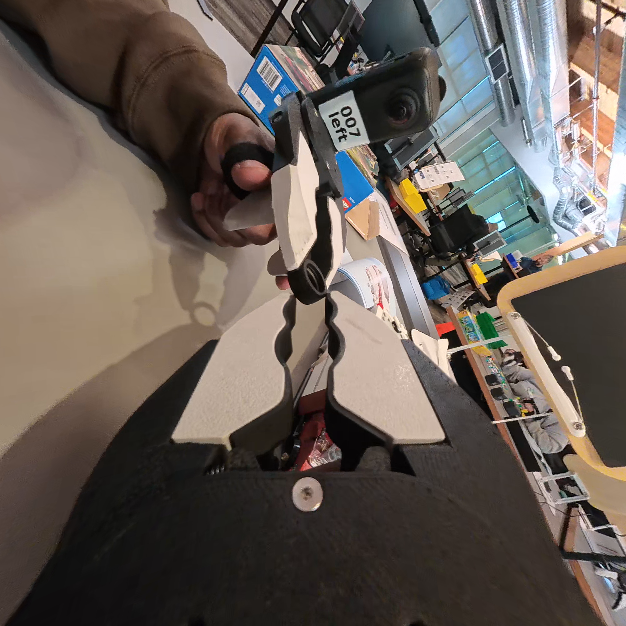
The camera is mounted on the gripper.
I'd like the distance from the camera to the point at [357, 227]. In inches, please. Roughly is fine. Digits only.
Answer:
21
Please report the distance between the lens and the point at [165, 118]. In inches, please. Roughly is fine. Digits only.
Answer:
8
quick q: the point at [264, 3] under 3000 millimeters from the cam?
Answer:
nope
